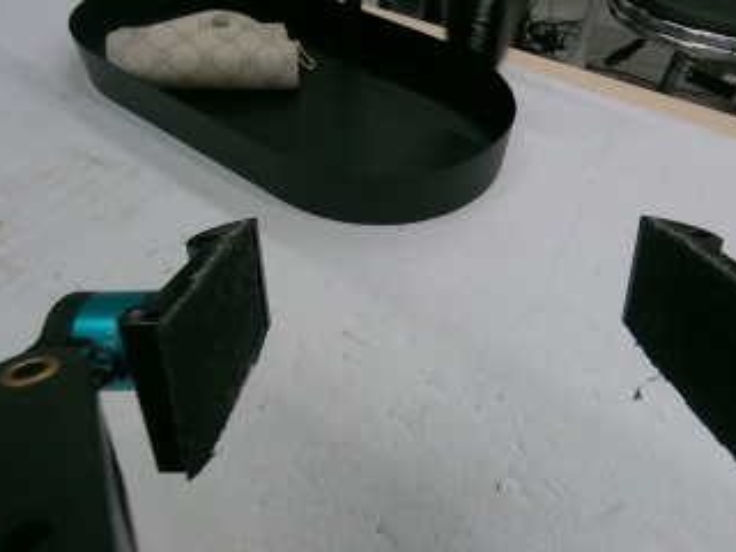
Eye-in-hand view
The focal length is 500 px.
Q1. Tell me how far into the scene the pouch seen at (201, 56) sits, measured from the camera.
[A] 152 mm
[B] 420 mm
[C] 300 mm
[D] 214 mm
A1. [C] 300 mm

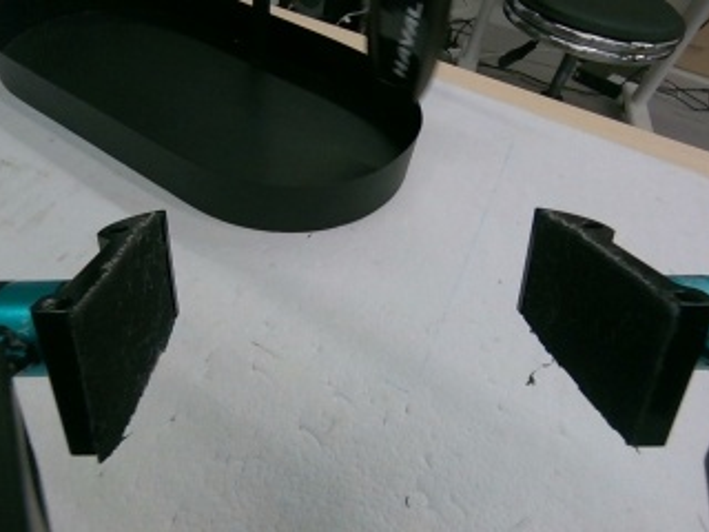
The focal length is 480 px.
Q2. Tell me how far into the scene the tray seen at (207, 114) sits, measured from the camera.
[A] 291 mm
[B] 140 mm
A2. [A] 291 mm

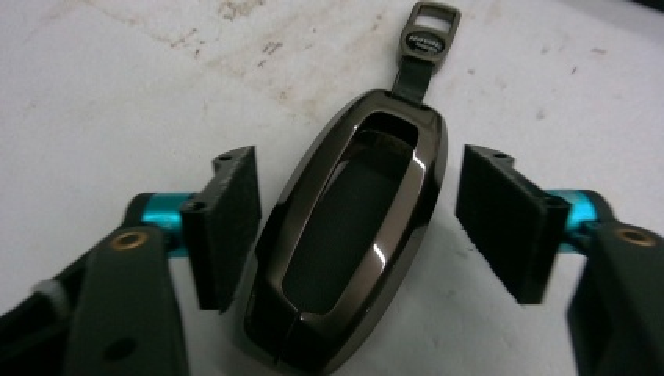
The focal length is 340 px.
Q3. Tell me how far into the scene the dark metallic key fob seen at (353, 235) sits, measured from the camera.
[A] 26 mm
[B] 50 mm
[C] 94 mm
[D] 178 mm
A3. [C] 94 mm

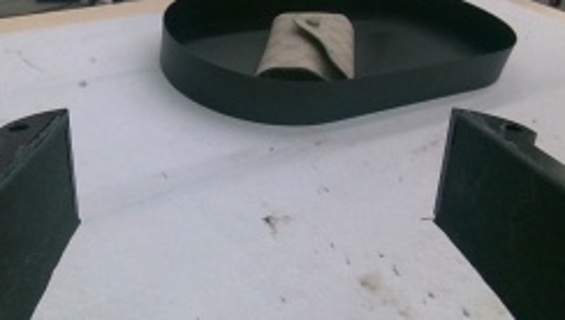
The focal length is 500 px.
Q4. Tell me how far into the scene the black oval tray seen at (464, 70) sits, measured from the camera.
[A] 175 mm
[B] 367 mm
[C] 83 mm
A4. [B] 367 mm

